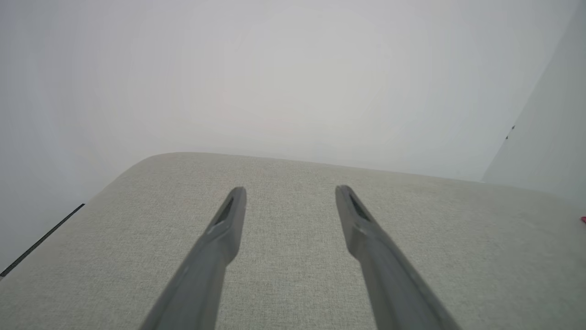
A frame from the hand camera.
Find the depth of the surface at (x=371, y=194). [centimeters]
around 39.5 centimeters
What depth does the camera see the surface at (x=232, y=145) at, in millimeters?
around 664 millimeters
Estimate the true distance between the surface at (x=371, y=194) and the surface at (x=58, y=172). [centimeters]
around 91.8 centimeters
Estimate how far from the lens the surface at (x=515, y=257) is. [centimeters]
around 29.6 centimeters
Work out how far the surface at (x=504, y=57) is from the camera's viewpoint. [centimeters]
around 58.7 centimeters
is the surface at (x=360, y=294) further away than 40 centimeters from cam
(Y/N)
N
